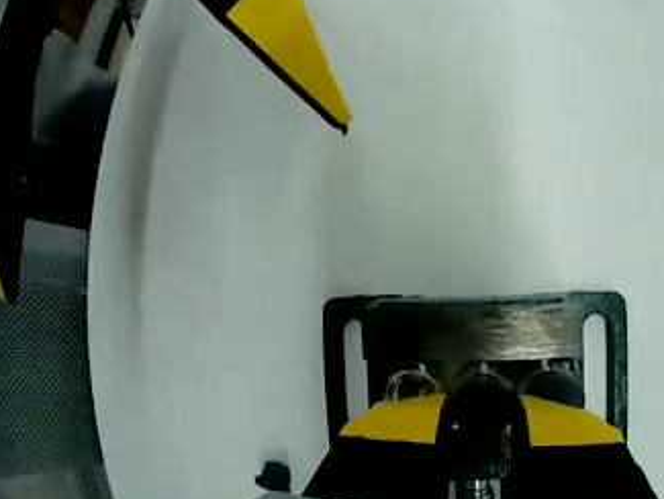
Input: Along the viewing direction, how far away is the point at 252,285? Use a full sentence.
Output: The distance between the lens and the point at 252,285 is 22.3cm.
Input: In this picture, how far from the camera is the point at 235,109? Use a full sentence.
Output: From the viewpoint of this photo, the point at 235,109 is 23.9cm away.
Input: For this image, determine the depth of the point at 319,287. Use a full sentence.
Output: The point at 319,287 has a depth from the camera of 21.1cm.
